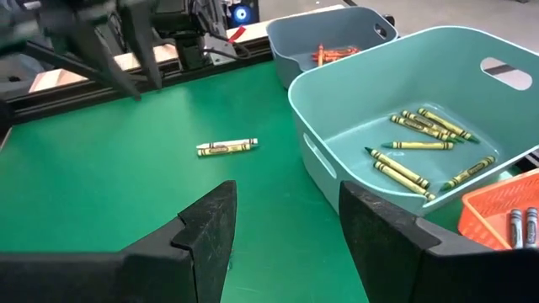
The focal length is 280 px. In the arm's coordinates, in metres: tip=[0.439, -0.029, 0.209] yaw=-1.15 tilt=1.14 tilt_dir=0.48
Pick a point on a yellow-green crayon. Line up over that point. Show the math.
Yellow-green crayon: at (487, 161)
Where the gripper would land: below the picture
Error right in the picture ≈ 0.245 m
Error up in the picture ≈ 0.171 m
Picture right, in the arm's axes = (cos(yaw), sin(yaw)) = (cos(-1.15), sin(-1.15)) = (0.408, -0.913)
Picture up, in the arm's axes = (-sin(yaw), cos(yaw)) = (0.913, 0.408)
Move = error right × picture right + error up × picture up = 0.245 × (0.408, -0.913) + 0.171 × (0.913, 0.408) = (0.256, -0.154) m
Goal = tip + move = (0.439, -0.029) + (0.256, -0.154) = (0.695, -0.183) m
Distance to move = √(0.256² + (-0.154)²) = 0.299 m
Lined up before moving (within 0.02 m)? 0.299 ≥ 0.02, so no
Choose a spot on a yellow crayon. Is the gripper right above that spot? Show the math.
Yellow crayon: at (384, 159)
Where the gripper would land: below the picture
Error right in the picture ≈ 0.119 m
Error up in the picture ≈ 0.181 m
Picture right, in the arm's axes = (cos(yaw), sin(yaw)) = (cos(-1.15), sin(-1.15)) = (0.408, -0.913)
Picture up, in the arm's axes = (-sin(yaw), cos(yaw)) = (0.913, 0.408)
Move = error right × picture right + error up × picture up = 0.119 × (0.408, -0.913) + 0.181 × (0.913, 0.408) = (0.214, -0.035) m
Goal = tip + move = (0.439, -0.029) + (0.214, -0.035) = (0.653, -0.064) m
Distance to move = √(0.214² + (-0.035)²) = 0.217 m
Lined up (within 0.02 m)? 0.217 ≥ 0.02, so no
